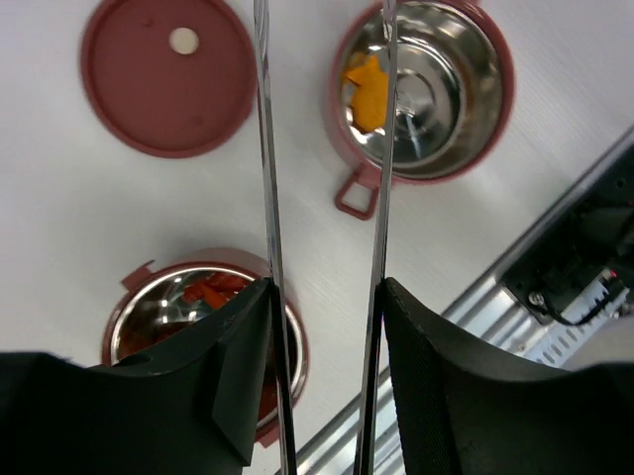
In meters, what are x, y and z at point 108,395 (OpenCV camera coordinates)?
(-0.026, 0.019, 0.046)

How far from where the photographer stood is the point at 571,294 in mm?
384

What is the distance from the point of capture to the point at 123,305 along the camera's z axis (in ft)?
0.858

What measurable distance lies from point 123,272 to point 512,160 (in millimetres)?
382

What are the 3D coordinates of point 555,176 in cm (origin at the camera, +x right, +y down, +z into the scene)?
(23.1, -6.1, 37.9)

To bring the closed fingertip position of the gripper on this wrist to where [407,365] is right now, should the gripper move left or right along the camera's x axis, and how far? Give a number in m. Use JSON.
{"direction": "right", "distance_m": 0.022}

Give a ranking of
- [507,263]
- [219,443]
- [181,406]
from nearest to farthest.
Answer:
1. [181,406]
2. [219,443]
3. [507,263]

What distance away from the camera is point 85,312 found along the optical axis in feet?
1.154

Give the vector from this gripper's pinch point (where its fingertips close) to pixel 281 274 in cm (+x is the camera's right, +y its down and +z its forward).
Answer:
(-3.9, 1.5, 21.6)

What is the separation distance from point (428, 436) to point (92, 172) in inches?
13.97

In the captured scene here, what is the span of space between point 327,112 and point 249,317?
0.912 feet

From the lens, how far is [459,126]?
1.144ft

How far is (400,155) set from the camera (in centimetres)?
35.4

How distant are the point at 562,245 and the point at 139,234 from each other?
0.402 meters

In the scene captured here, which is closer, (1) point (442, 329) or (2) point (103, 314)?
(1) point (442, 329)

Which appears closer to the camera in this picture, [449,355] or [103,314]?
[449,355]

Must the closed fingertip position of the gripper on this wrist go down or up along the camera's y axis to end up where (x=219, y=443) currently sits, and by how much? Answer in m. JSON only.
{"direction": "down", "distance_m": 0.024}

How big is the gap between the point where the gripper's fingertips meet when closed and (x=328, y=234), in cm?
21.6

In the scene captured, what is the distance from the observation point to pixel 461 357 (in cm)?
7.6

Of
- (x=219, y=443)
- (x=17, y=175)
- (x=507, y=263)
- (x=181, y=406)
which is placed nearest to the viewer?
(x=181, y=406)

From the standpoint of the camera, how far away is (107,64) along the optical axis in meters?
0.324

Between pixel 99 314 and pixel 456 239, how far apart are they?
0.344m

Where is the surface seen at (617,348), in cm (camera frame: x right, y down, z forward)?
(31.6, 11.8, 40.9)

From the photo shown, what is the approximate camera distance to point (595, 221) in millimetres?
345

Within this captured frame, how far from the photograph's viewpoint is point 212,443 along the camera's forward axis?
7.7 cm

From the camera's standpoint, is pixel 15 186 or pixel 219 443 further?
pixel 15 186

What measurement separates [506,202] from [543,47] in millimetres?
148
